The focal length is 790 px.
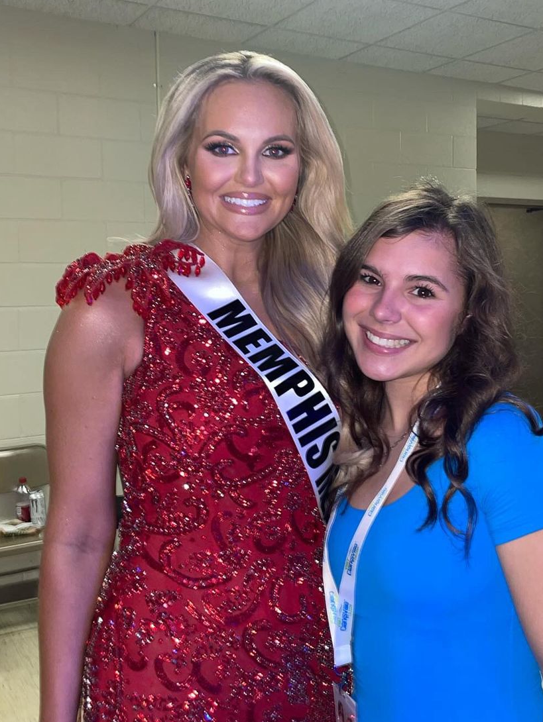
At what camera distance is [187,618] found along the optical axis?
1.09m

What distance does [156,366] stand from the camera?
3.74 ft

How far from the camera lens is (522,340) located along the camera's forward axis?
109 centimetres

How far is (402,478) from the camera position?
98cm

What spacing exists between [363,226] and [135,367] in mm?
386

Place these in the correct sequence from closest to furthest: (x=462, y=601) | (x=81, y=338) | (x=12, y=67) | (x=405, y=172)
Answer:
(x=462, y=601)
(x=81, y=338)
(x=12, y=67)
(x=405, y=172)

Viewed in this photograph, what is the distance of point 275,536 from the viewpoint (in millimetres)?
1138

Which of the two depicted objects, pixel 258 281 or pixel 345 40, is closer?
pixel 258 281

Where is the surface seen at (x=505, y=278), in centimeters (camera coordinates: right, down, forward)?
(31, -11, 103)

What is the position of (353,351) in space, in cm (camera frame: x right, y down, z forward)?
(13, -2, 121)

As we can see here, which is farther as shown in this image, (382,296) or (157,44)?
(157,44)

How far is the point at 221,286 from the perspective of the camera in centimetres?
126

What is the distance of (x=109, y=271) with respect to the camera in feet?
3.79

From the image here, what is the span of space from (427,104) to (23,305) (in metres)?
2.68

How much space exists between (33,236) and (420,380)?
9.82 ft

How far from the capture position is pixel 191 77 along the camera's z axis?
4.08ft

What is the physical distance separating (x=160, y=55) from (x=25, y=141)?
2.71ft

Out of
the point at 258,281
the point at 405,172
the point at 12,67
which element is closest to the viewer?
the point at 258,281

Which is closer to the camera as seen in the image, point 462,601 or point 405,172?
point 462,601

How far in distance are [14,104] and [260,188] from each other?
2.78m

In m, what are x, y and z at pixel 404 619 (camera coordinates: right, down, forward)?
(0.16, 0.30, 0.94)

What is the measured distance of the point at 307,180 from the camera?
1358mm

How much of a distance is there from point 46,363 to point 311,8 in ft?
9.60
